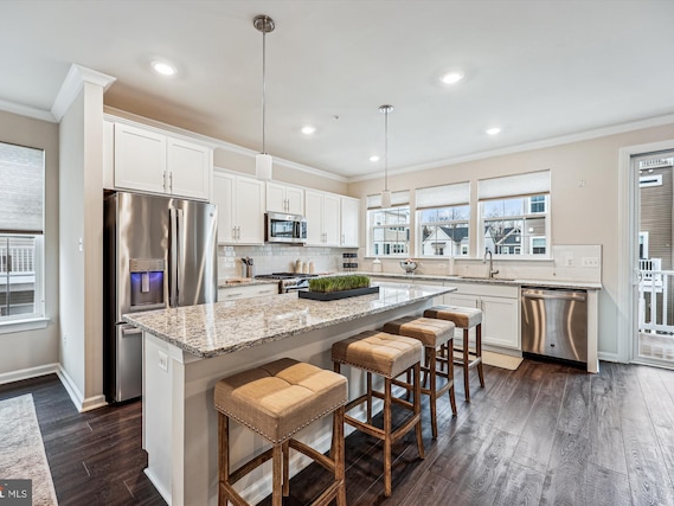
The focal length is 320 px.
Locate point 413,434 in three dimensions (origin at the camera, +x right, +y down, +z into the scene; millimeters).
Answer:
(541, 1279, 2300)

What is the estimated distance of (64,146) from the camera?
10.3 ft

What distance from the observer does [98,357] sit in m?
2.64

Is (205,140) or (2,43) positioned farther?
(205,140)

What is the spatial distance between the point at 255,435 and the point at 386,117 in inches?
125

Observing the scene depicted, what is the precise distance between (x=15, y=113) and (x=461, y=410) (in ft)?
16.4

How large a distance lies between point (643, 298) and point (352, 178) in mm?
4849

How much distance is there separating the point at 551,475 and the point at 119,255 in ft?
11.1

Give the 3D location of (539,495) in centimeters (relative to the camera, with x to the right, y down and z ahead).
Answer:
(107, 129, 175)

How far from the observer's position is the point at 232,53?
2360 millimetres

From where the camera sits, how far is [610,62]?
2.52 m

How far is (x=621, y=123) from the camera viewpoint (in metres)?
3.71

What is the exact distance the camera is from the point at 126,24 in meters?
2.04

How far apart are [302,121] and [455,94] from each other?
5.24ft

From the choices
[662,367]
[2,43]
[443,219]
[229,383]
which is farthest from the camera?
[443,219]

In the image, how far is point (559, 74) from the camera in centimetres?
267

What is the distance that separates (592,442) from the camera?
7.30ft

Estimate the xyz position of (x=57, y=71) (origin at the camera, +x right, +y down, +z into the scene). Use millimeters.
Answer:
(-2265, -1467, 2563)

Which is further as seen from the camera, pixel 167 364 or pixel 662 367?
pixel 662 367

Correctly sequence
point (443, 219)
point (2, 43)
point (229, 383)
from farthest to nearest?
point (443, 219) > point (2, 43) > point (229, 383)

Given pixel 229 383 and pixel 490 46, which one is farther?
pixel 490 46

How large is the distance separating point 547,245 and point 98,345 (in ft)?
16.6

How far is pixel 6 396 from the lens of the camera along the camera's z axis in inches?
109
